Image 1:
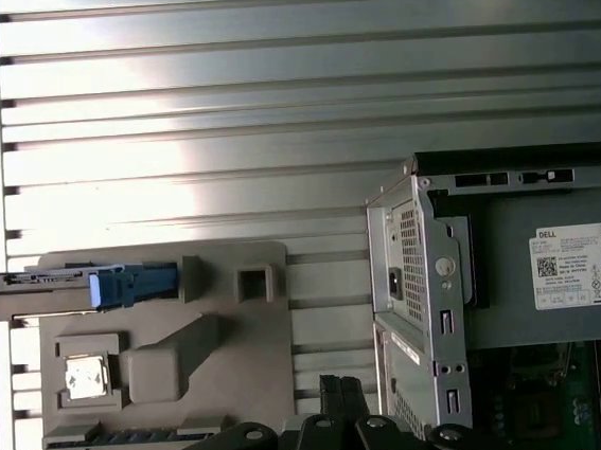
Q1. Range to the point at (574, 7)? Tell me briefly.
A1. Roughly 0.387 m from the viewpoint.

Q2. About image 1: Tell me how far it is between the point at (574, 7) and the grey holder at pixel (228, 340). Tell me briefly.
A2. About 0.444 m, straight-line.

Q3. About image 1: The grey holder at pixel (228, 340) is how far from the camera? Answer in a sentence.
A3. It's about 0.367 m away.

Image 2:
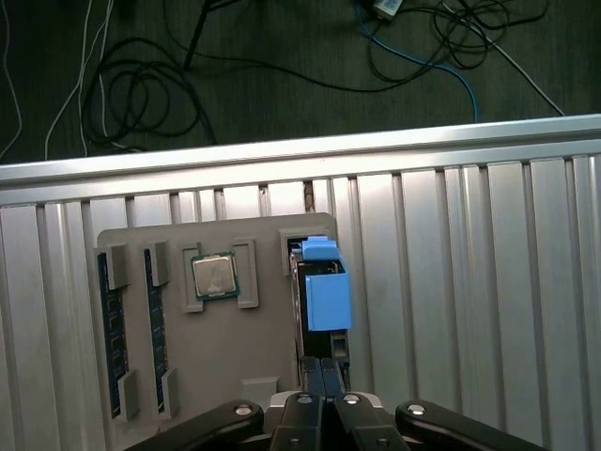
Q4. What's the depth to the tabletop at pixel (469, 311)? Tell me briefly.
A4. Somewhere near 0.338 m.

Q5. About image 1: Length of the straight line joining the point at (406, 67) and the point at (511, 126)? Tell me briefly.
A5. Around 0.111 m.

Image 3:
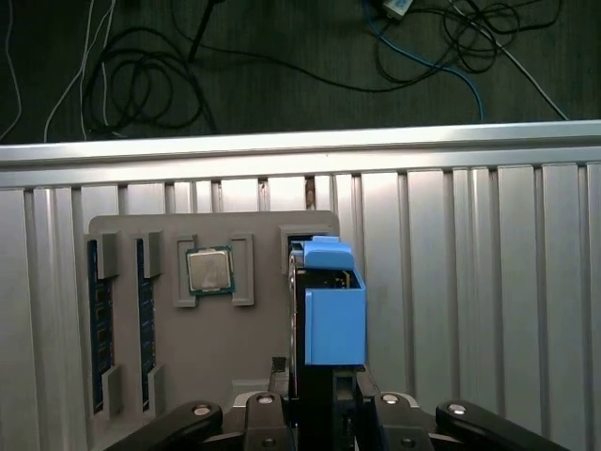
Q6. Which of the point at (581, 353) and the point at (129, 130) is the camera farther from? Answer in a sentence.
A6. That would be the point at (129, 130).

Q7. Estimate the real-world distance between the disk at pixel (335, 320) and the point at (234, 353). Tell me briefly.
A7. Close to 0.218 m.

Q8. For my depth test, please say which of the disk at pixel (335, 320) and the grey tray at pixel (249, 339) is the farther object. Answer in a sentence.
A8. I'd go with the grey tray.

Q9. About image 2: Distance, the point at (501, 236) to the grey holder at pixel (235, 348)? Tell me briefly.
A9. approx 0.260 m

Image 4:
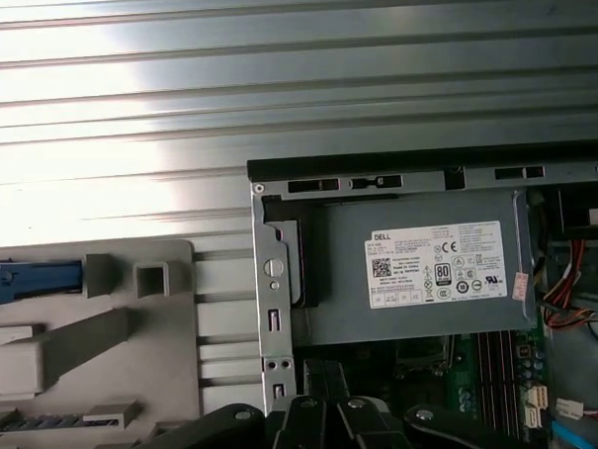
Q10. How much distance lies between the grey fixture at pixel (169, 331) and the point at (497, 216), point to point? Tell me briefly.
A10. Looks like 0.295 m.

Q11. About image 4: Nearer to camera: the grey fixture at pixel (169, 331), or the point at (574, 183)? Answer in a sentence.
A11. The point at (574, 183) is in front.

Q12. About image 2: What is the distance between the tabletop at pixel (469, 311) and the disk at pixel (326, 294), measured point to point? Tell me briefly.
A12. approx 0.222 m

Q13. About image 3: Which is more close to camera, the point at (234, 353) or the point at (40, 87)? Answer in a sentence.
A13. The point at (234, 353) sits closer.

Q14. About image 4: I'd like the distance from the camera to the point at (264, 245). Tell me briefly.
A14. Roughly 0.202 m.

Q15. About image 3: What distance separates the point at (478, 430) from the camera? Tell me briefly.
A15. 0.098 m from the camera.

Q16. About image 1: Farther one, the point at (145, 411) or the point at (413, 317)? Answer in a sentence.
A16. The point at (145, 411) is farther.

